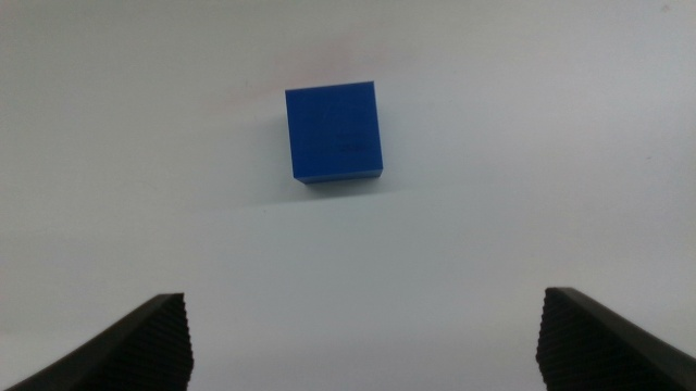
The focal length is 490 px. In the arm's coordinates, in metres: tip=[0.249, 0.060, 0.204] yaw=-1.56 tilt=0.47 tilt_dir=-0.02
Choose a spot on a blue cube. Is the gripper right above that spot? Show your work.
Blue cube: at (332, 112)
Spot straight below the gripper: (353, 285)
Error right in the picture ≈ -0.012 m
Error up in the picture ≈ 0.095 m
Picture right, in the arm's axes = (cos(yaw), sin(yaw)) = (cos(-1.56), sin(-1.56)) = (0.011, -1.000)
Picture up, in the arm's axes = (-sin(yaw), cos(yaw)) = (1.000, 0.011)
Move = error right · picture right + error up · picture up = -0.012 · (0.011, -1.000) + 0.095 · (1.000, 0.011) = (0.095, 0.013) m
Target = tip + move = (0.249, 0.060) + (0.095, 0.013) = (0.344, 0.073) m
Length of the move = √(0.095² + 0.013²) = 0.096 m
Lined up (within 0.02 m)? 0.096 ≥ 0.02, so no
